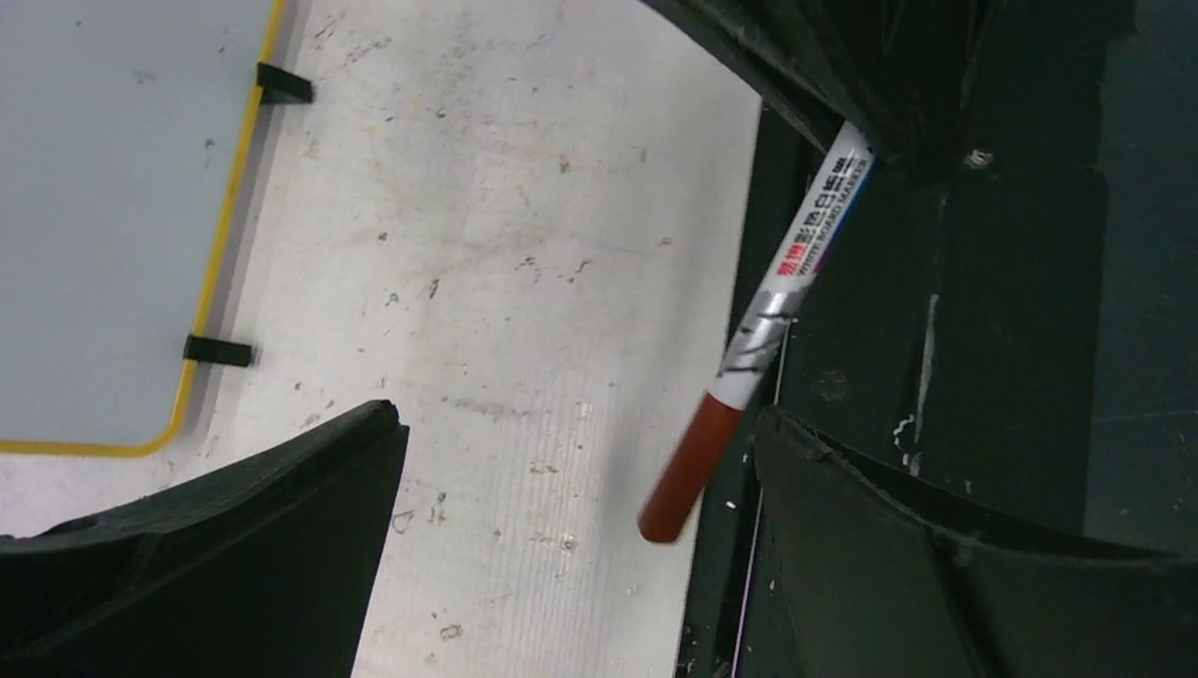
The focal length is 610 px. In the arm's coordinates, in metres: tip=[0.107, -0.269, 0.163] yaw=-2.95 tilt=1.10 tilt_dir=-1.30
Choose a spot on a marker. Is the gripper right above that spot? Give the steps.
Marker: at (755, 345)
Going straight down, the gripper lands at: (634, 445)
Offset right in the picture ≈ 0.043 m
Offset up in the picture ≈ 0.016 m
Picture right, in the arm's axes = (cos(yaw), sin(yaw)) = (cos(-2.95), sin(-2.95)) = (-0.982, -0.190)
Picture up, in the arm's axes = (-sin(yaw), cos(yaw)) = (0.190, -0.982)
Move = offset right × picture right + offset up × picture up = 0.043 × (-0.982, -0.190) + 0.016 × (0.190, -0.982) = (-0.039, -0.024) m
Target = tip + move = (0.107, -0.269) + (-0.039, -0.024) = (0.068, -0.293) m
Distance to move = √((-0.039)² + (-0.024)²) = 0.046 m
Lined up (within 0.02 m)? 0.046 ≥ 0.02, so no
